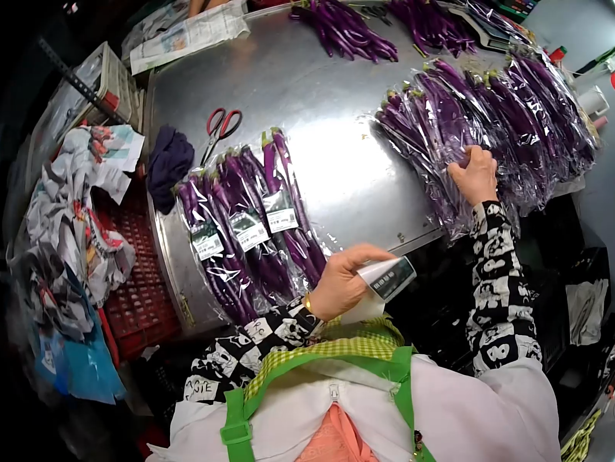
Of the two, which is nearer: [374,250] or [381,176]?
[374,250]

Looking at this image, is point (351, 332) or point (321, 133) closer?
point (351, 332)

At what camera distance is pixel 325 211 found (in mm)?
547

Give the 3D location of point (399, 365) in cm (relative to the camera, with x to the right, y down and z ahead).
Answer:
(7.7, 12.0, 17.4)

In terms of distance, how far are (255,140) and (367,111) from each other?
0.313 metres

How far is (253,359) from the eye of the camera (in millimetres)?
290

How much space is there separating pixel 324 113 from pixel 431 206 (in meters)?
0.378

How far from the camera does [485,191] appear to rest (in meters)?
0.309

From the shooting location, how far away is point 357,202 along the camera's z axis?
54.9cm

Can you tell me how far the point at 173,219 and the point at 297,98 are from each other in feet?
1.558

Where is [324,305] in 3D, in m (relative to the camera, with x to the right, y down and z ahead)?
(0.020, 0.097, 0.299)

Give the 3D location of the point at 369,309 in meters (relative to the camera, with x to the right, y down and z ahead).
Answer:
(0.087, 0.115, 0.323)

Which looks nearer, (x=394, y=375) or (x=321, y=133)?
(x=394, y=375)

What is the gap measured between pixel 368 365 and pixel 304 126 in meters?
0.562

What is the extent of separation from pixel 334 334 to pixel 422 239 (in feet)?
1.020

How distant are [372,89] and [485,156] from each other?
0.423 m

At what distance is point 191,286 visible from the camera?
21.58 inches

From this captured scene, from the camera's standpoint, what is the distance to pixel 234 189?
511 mm

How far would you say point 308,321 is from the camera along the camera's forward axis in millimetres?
299

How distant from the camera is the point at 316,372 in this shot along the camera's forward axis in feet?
0.702

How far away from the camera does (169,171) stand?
0.534 m

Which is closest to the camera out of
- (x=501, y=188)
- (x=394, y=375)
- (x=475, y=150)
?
(x=394, y=375)

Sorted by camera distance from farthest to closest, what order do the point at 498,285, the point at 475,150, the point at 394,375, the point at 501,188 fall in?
1. the point at 501,188
2. the point at 475,150
3. the point at 498,285
4. the point at 394,375
